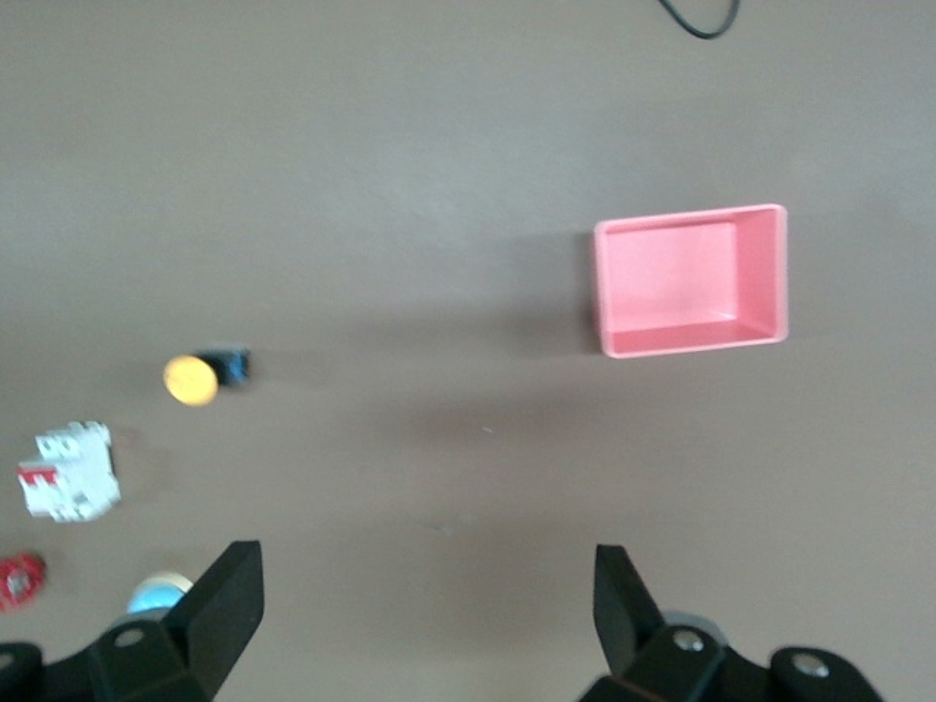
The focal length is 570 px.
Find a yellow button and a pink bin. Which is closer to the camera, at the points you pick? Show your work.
Yellow button: pixel (190, 379), depth ~ 45.2 cm
Pink bin: pixel (691, 281), depth ~ 51.2 cm
Compare the depths: 45.2 < 51.2
Closer: yellow button
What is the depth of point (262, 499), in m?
0.55
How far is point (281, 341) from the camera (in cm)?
52.5
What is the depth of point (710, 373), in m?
0.53
